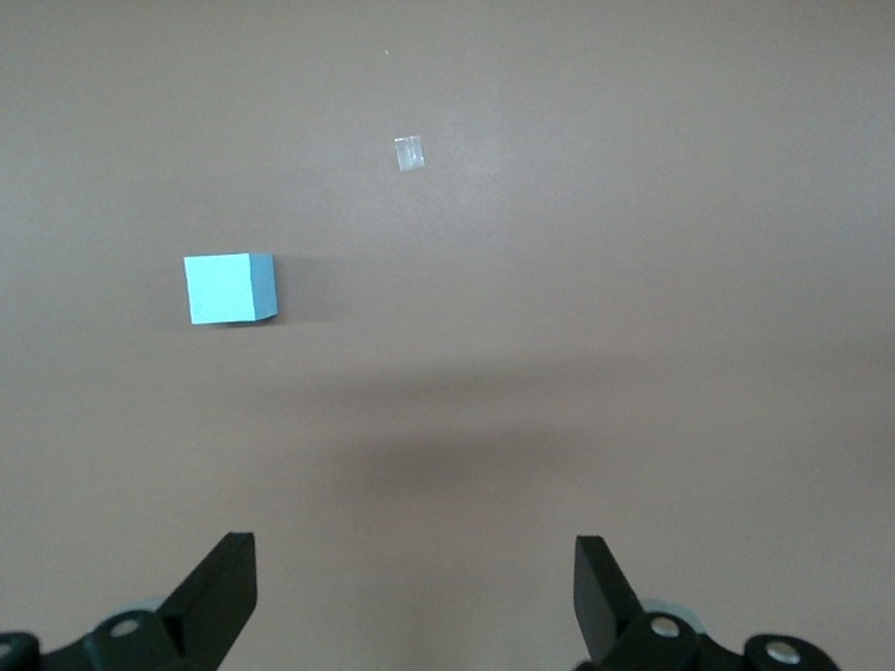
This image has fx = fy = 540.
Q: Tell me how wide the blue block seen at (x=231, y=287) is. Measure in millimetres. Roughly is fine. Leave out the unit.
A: 78
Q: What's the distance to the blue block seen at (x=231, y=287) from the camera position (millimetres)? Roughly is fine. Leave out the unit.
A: 479
